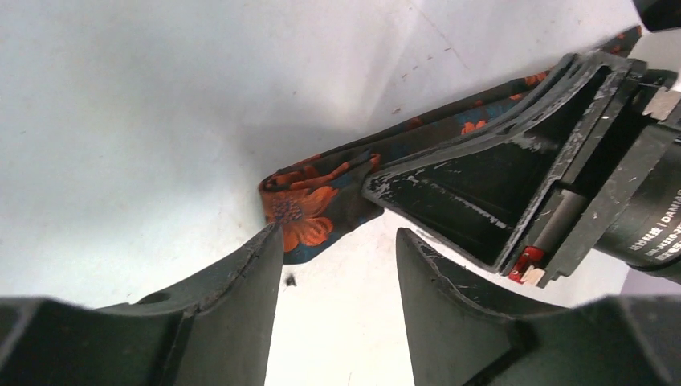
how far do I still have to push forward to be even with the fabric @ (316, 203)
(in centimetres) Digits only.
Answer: 2.0
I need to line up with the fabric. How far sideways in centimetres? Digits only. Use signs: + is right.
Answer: -1.0
